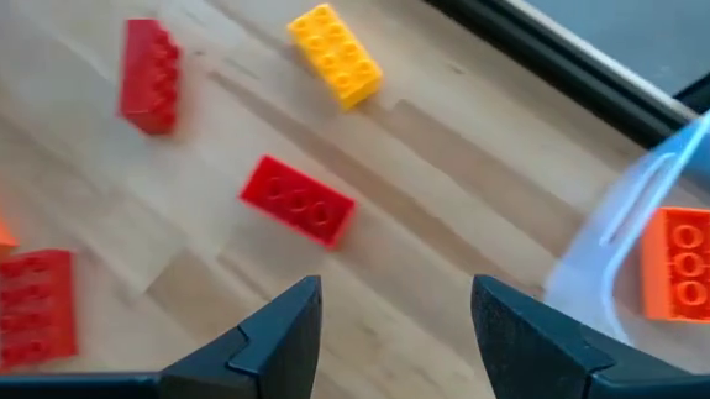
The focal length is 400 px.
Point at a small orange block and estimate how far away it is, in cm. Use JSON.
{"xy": [680, 248], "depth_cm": 22.9}
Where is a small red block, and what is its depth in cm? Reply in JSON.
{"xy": [36, 273], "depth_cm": 23.4}
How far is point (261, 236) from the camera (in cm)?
25.8
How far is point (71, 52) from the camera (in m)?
0.28
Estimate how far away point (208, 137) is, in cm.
26.9
